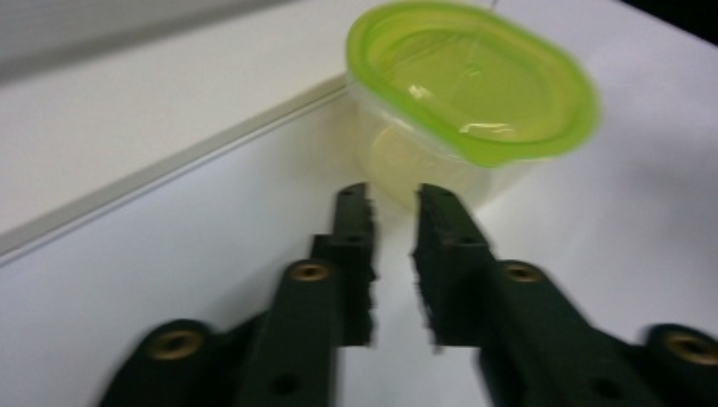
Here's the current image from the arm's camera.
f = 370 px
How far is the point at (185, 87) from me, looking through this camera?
18.7 cm
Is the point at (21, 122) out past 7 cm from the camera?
Yes
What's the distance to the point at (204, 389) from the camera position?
5.5 cm
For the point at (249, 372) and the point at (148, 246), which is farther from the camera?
The point at (148, 246)
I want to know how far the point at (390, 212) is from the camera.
17.8 cm
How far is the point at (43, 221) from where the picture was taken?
13.4 cm
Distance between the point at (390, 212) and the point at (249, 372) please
13.2 cm
